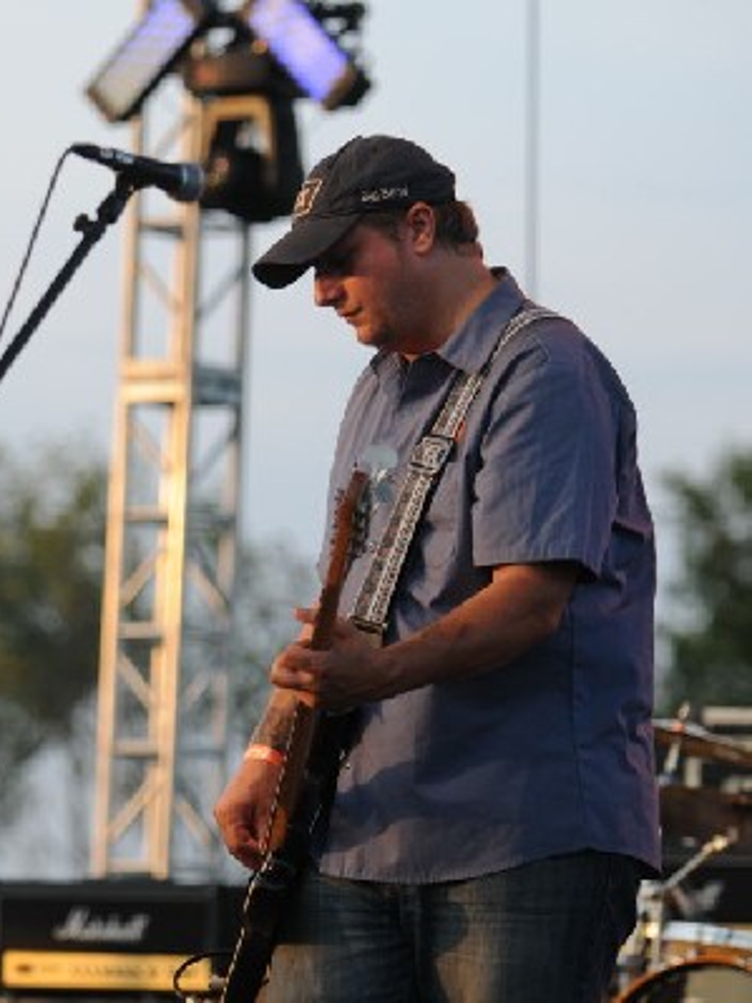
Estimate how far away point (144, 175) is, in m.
11.281
